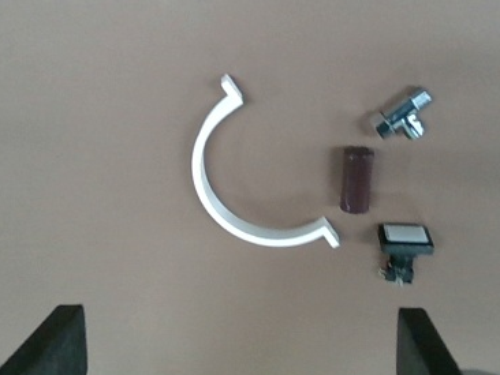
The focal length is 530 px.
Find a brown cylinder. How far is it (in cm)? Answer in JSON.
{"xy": [357, 157], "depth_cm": 49.8}
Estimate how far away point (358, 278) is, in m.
0.563
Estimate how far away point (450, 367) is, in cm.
11.6
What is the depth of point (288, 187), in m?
0.536
